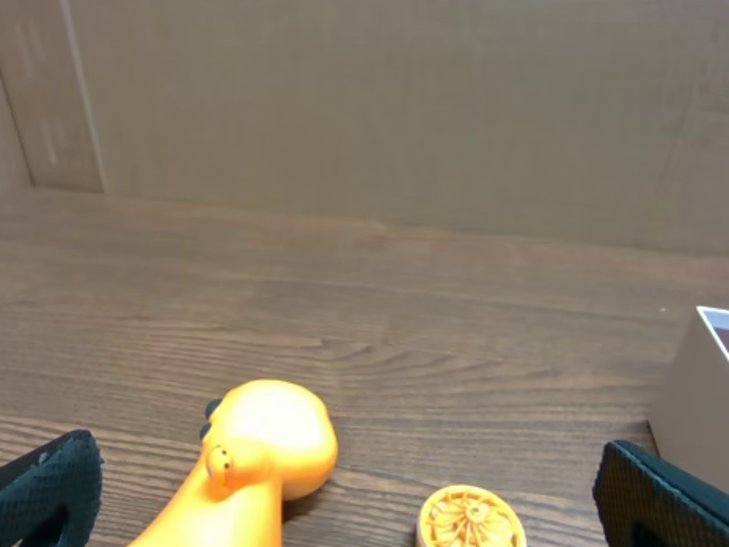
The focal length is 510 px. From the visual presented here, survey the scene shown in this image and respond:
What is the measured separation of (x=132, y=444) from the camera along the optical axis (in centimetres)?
30.6

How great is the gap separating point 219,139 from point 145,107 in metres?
0.09

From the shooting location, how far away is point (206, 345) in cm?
39.6

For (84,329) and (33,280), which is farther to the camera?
(33,280)

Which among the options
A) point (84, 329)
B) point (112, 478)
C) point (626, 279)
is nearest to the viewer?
point (112, 478)

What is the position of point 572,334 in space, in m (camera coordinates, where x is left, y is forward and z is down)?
(-0.176, 0.436, 0.051)

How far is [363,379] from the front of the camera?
0.37 meters

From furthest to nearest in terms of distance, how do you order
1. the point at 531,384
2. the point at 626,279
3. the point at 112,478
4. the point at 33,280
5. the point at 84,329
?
the point at 626,279 → the point at 33,280 → the point at 84,329 → the point at 531,384 → the point at 112,478

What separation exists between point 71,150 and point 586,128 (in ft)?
2.00

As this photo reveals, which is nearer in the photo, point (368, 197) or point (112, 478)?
point (112, 478)

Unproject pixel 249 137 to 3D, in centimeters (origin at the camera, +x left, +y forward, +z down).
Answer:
(13.5, 59.3, -15.9)

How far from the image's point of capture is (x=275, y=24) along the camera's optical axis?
1.735 feet

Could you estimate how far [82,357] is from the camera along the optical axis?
37.4 cm

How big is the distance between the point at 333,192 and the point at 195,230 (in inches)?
6.56

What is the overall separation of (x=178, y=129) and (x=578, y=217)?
478mm

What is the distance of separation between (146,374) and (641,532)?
1.138 feet

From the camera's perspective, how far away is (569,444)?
32.8 centimetres

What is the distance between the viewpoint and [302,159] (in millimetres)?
598

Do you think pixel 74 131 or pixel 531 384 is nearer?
pixel 531 384

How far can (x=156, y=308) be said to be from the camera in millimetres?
437

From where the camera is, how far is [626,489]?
0.09m

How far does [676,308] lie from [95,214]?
25.04 inches

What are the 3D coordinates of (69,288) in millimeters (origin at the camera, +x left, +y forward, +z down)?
(269, 457, 14)
